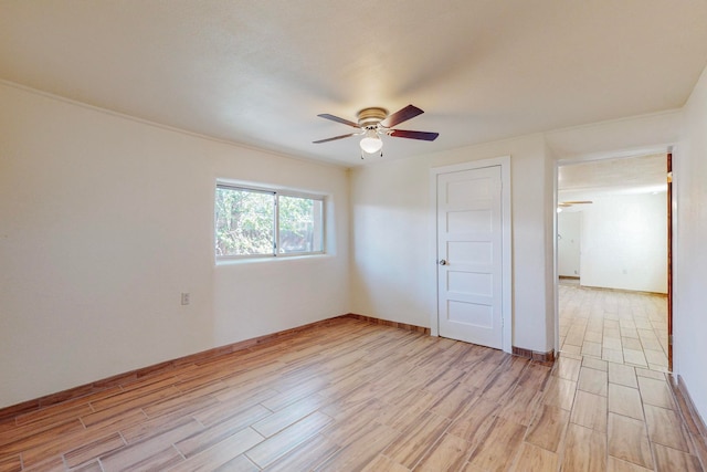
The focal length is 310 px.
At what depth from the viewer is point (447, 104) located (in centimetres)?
252

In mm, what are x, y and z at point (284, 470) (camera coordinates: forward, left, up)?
(1735, 389, -1320)

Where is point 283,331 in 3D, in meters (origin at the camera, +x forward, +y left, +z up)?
(4.08, 0.93, -1.26)

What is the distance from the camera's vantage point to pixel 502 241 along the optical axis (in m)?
3.54

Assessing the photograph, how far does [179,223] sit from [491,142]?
3.57 meters

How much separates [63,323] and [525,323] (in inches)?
170

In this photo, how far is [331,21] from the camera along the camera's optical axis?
1544 millimetres

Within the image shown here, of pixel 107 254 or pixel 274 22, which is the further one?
pixel 107 254

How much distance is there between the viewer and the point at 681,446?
1.94 meters

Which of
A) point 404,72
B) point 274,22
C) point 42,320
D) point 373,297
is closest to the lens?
point 274,22

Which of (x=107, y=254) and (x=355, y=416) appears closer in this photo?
(x=355, y=416)

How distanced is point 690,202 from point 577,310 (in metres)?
3.84

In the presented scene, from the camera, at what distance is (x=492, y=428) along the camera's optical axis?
6.98 ft

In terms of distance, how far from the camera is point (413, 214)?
4320 mm

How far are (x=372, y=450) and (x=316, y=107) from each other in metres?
2.53

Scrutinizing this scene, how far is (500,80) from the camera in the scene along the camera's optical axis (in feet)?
6.97

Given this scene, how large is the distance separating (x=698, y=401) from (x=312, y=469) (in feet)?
8.79

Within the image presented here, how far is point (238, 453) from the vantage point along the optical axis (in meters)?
1.87

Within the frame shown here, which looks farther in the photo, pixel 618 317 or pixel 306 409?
pixel 618 317

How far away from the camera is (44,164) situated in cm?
240

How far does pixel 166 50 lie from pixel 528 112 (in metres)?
2.78

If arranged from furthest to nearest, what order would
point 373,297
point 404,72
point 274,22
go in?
1. point 373,297
2. point 404,72
3. point 274,22

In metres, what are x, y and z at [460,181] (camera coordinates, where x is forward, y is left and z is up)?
(3.88, -1.34, 0.68)
